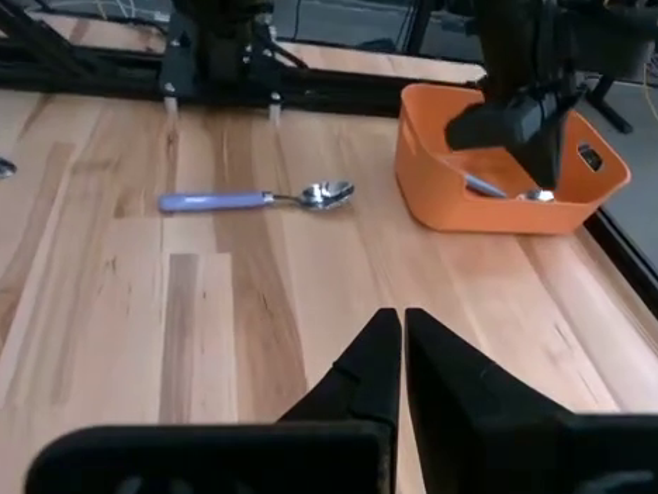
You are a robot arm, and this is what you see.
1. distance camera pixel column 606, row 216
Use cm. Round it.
Roughly 45 centimetres from the viewpoint.
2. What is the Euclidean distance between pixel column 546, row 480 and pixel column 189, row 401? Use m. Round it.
About 0.26 metres, straight-line.
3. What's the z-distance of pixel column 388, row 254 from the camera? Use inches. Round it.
It's roughly 15 inches from the lens.
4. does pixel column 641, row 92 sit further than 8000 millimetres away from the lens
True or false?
false
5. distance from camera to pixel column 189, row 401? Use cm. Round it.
Depth: 27 centimetres.
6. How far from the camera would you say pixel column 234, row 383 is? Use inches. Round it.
11 inches from the camera.
